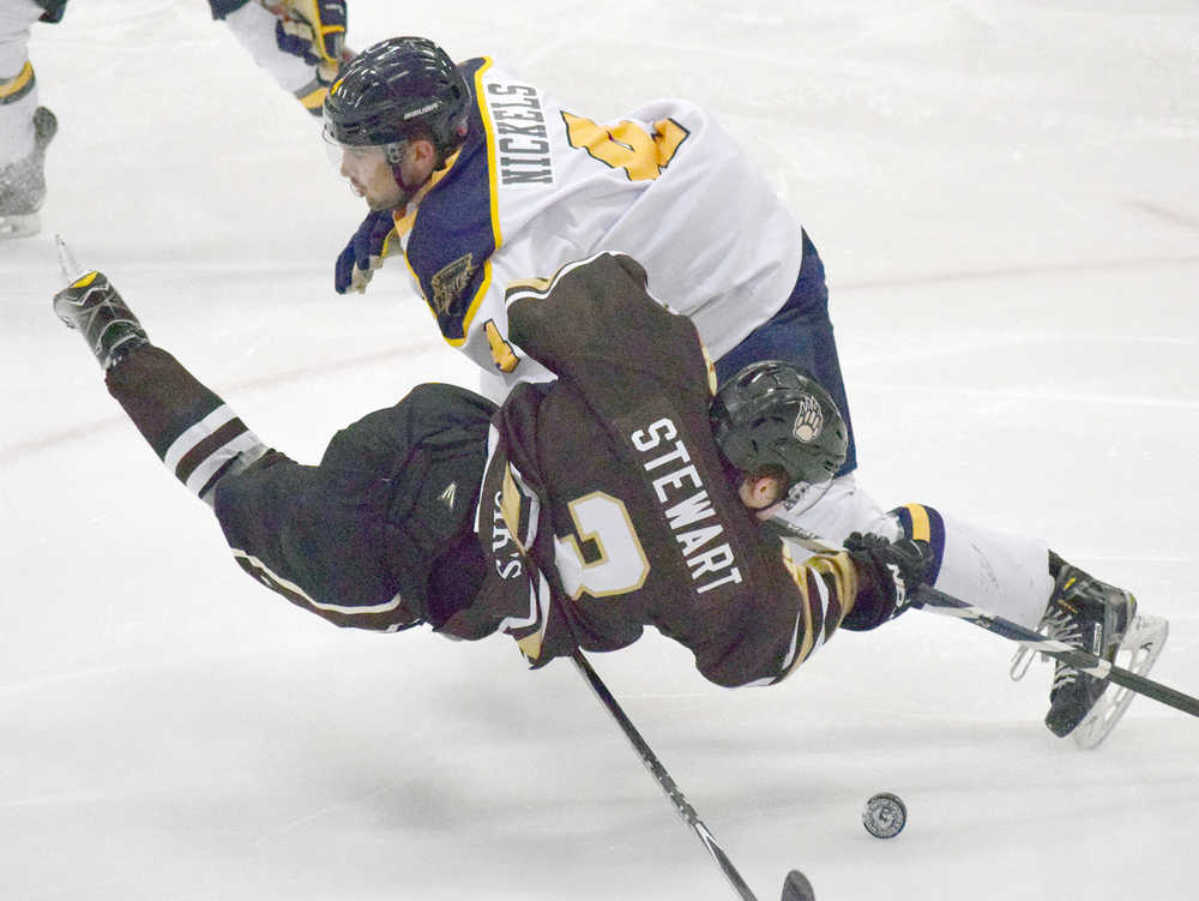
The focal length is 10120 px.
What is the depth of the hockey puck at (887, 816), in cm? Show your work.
Endpoints: (885, 792), (885, 839)
Physical size: about 8.1 cm
Size in the image = 839 - 792 = 47 px
Distance = focal length * physical size / size in the image = 10120 * 8.1 / 47 = 1744.1 cm
